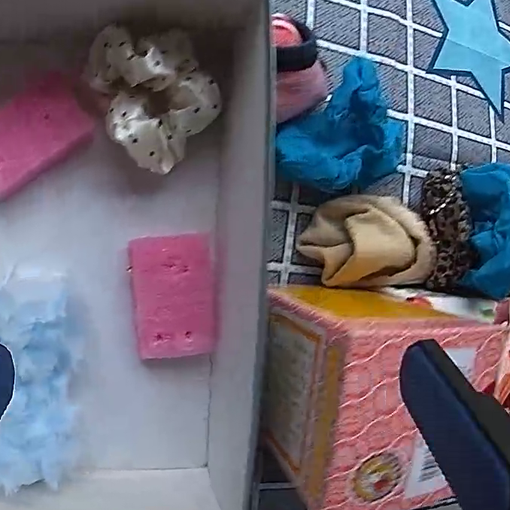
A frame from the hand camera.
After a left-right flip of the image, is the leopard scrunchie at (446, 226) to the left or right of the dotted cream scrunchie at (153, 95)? left
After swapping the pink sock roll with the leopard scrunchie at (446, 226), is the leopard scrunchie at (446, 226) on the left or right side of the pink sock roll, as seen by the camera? left
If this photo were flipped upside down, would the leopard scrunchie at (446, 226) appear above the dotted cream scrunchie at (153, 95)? yes
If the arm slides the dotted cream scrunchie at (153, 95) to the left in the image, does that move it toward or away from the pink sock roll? away from
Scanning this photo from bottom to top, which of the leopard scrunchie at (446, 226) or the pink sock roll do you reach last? the pink sock roll
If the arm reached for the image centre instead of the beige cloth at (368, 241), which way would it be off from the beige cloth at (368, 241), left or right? left
